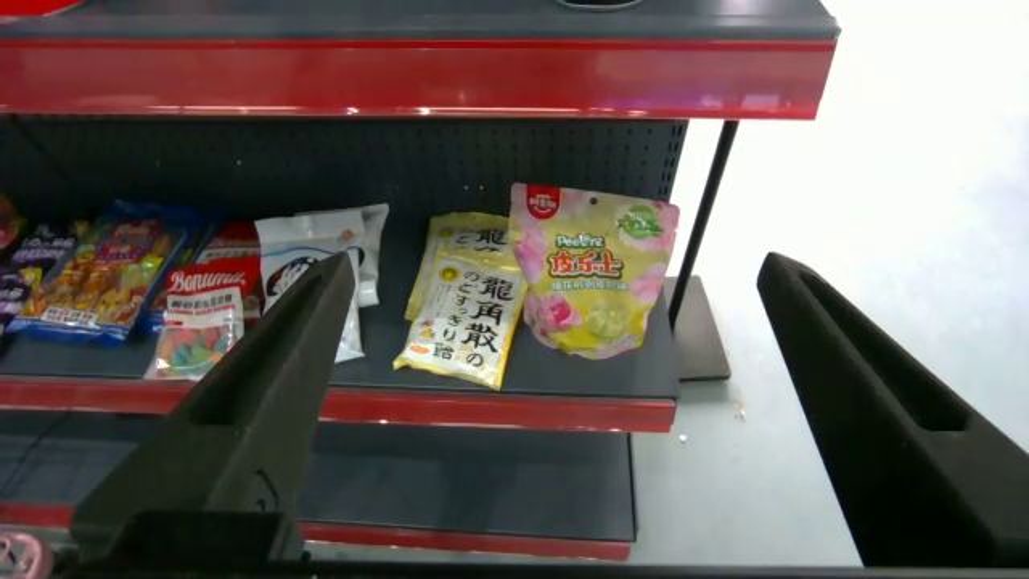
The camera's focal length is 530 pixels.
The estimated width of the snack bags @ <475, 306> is 12.0 cm.
